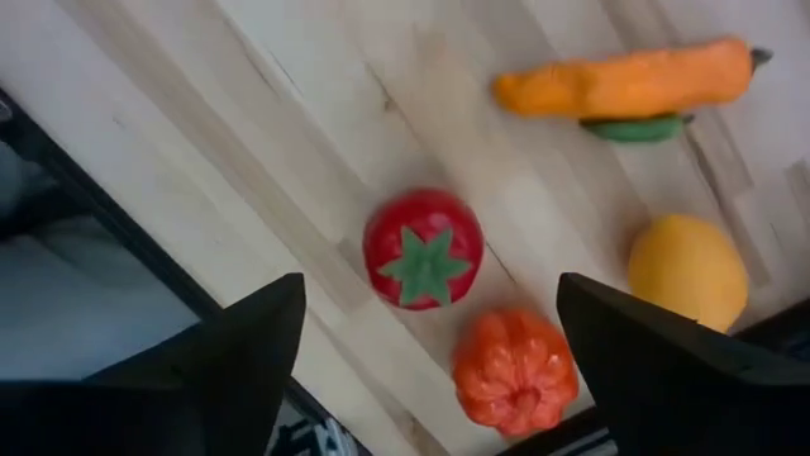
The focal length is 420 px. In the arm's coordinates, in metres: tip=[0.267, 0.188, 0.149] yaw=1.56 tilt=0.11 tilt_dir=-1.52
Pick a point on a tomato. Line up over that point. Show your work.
Tomato: pixel (424, 248)
Going straight down, the gripper lands at: (448, 166)
Error right in the image: about -0.010 m
Error up in the image: about -0.027 m
Image right, in the arm's axes = (cos(yaw), sin(yaw)) = (cos(1.56), sin(1.56)) = (0.011, 1.000)
Image up, in the arm's axes = (-sin(yaw), cos(yaw)) = (-1.000, 0.011)
Move = error right * image right + error up * image up = -0.010 * (0.011, 1.000) + (-0.027) * (-1.000, 0.011) = (0.027, -0.010) m
New position = tip + move = (0.267, 0.188) + (0.027, -0.010) = (0.294, 0.178) m
Distance to move = sqrt(0.027^2 + (-0.010)^2) = 0.029 m
Lined up before the move (within 0.02 m)? 0.029 >= 0.02, so no
